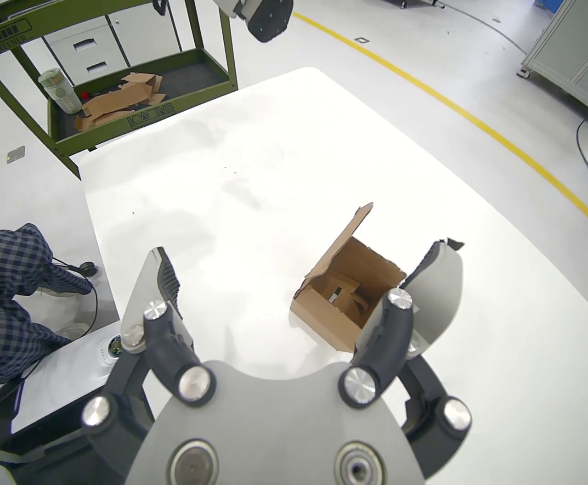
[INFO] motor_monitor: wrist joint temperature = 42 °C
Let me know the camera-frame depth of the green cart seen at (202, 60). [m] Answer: 0.909
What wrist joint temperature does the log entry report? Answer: The log entry reports a wrist joint temperature of 42 °C.
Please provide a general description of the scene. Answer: A gripper is positioned above a white table on which a small open container rests near the right-hand finger. A green cart holding scraps and a pale cylindrical item stands beyond the table, and part of a person in checked clothing is visible at the left. The pale floor behind the table is marked with a yellow line.
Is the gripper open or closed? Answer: It is open.
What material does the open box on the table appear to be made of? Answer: Brown cardboard
